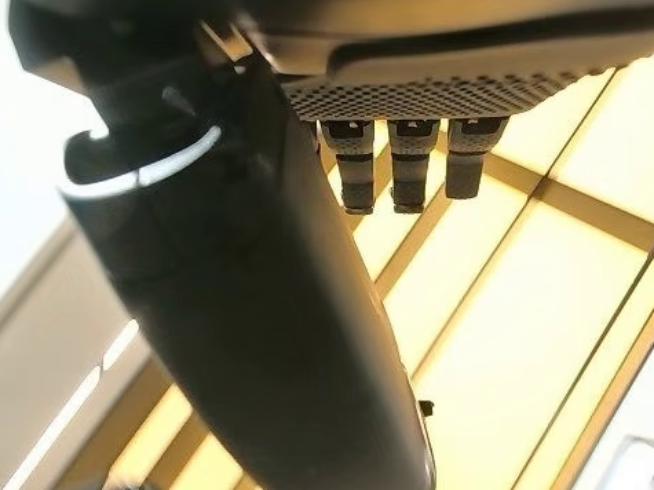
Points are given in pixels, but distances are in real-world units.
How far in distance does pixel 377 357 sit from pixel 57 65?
2.44 inches

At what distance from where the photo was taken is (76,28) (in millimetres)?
52

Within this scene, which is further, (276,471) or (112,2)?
(276,471)

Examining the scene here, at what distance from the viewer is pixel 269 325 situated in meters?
0.062

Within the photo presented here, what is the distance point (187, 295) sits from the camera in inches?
2.33

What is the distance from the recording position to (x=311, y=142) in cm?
6.6

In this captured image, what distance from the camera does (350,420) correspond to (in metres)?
0.075

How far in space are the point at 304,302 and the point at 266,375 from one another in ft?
0.047

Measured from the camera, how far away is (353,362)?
0.230 feet

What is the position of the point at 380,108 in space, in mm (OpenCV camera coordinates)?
(11, -28, 88)

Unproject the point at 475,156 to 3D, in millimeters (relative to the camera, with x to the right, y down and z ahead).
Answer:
(51, -30, 142)

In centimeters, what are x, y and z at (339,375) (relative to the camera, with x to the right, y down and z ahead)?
(0.2, 2.2, 7.0)

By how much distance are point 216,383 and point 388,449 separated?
4.0 cm

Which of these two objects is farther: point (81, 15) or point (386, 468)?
point (386, 468)

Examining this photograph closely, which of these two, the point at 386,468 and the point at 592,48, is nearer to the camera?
the point at 592,48

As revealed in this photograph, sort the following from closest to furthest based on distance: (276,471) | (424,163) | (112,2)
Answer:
(112,2)
(276,471)
(424,163)

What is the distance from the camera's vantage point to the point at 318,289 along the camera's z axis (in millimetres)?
63

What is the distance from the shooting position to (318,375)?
0.222ft

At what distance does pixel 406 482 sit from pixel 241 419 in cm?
4.5

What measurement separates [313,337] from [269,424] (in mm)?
19

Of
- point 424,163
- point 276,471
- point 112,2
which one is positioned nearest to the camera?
point 112,2

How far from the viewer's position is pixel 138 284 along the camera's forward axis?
59 millimetres

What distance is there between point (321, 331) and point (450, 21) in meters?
0.046
